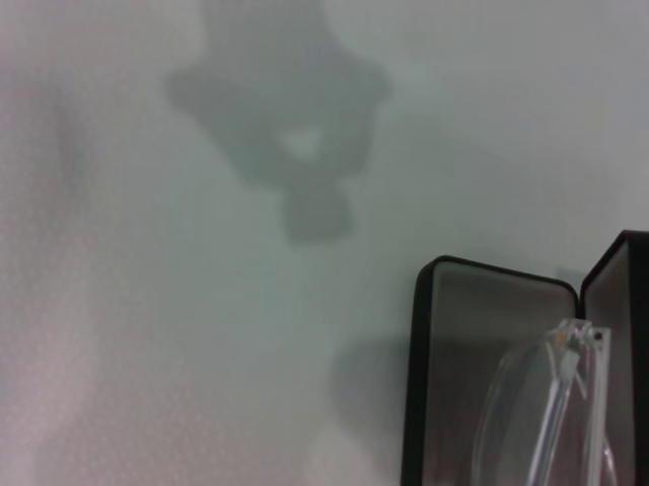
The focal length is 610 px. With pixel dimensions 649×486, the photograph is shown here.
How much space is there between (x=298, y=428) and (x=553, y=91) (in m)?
0.194

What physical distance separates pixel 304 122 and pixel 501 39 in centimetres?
11.2

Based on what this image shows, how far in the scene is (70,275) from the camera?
196mm

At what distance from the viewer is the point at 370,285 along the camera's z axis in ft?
0.749

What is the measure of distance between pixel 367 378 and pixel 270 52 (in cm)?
13.3

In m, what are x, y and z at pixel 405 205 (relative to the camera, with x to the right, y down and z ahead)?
(0.029, -0.016, 0.245)

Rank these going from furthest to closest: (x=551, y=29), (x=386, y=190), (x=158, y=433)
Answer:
(x=551, y=29), (x=386, y=190), (x=158, y=433)

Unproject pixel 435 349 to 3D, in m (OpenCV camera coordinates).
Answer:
(0.037, 0.038, 0.220)

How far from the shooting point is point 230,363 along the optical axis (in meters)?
0.203

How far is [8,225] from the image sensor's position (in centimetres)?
19.5

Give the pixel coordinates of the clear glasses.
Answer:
(548, 405)

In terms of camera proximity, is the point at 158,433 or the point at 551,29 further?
the point at 551,29

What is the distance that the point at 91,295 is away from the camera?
196mm

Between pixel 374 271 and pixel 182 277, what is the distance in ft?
0.232

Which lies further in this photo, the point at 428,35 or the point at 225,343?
the point at 428,35

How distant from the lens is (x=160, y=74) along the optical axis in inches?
8.93

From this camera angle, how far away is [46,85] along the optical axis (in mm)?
213

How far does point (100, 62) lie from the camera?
22.1cm
